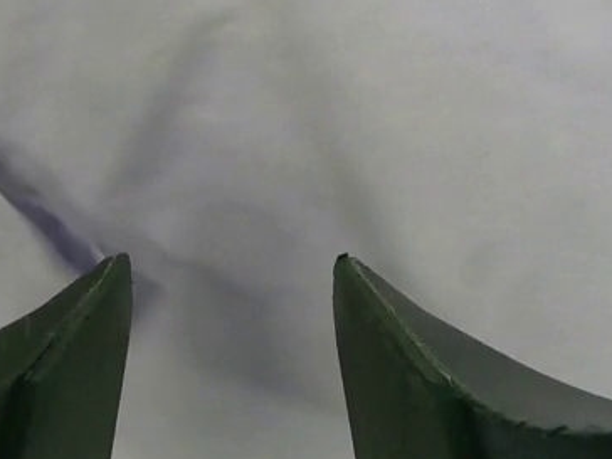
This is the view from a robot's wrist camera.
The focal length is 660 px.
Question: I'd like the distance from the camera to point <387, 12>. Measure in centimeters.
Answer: 17.1

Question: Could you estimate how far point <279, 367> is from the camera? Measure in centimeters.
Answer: 18.9

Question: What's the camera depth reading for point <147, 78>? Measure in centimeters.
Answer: 17.0

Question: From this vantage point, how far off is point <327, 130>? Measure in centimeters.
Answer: 17.6

